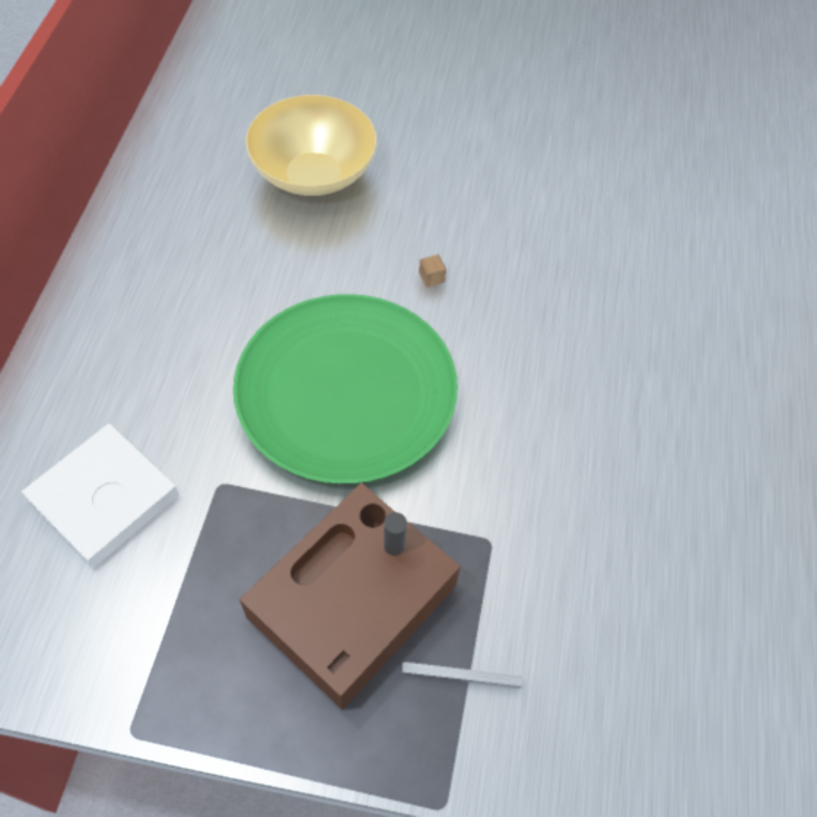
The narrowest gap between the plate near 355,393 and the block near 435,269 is 2.3 inches.
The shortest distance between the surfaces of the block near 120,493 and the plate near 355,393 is 3.6 inches.
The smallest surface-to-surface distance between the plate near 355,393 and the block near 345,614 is 0.6 inches.
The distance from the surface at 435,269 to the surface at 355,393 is 7.5 inches.
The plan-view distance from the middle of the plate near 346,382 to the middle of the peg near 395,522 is 8.4 inches.
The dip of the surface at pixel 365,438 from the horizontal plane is 0 degrees.
